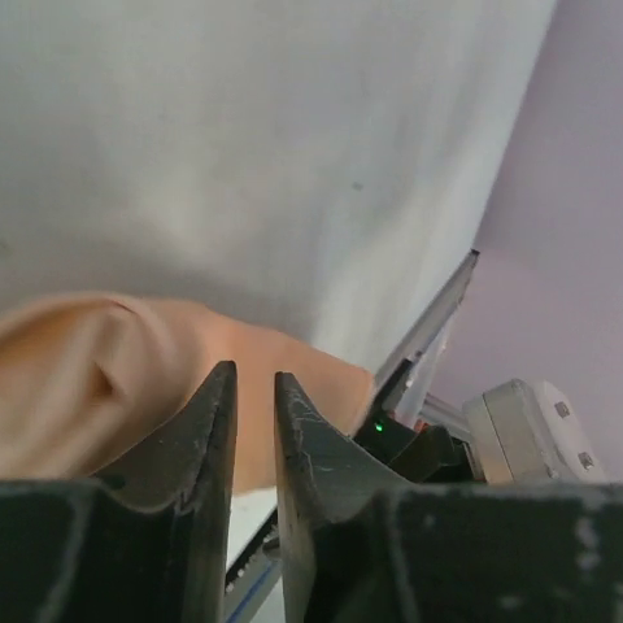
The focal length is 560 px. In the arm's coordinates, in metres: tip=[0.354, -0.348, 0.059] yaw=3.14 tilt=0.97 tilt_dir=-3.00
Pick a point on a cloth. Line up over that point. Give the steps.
Cloth: at (56, 386)
Going straight down, the gripper lands at: (125, 311)
Offset right in the picture ≈ -0.035 m
Offset up in the picture ≈ 0.009 m (measured in the arm's xy plane; from this camera angle, the point appears below the landing spot)
Picture right, in the arm's axes = (cos(yaw), sin(yaw)) = (cos(3.14), sin(3.14)) = (-1.000, 0.002)
Picture up, in the arm's axes = (-sin(yaw), cos(yaw)) = (-0.002, -1.000)
Move = offset right · picture right + offset up · picture up = -0.035 · (-1.000, 0.002) + 0.009 · (-0.002, -1.000) = (0.035, -0.009) m
New position = tip + move = (0.354, -0.348) + (0.035, -0.009) = (0.389, -0.357) m
Distance to move = √(0.035² + (-0.009)²) = 0.036 m
Lined up before moving (within 0.02 m)? 0.036 ≥ 0.02, so no
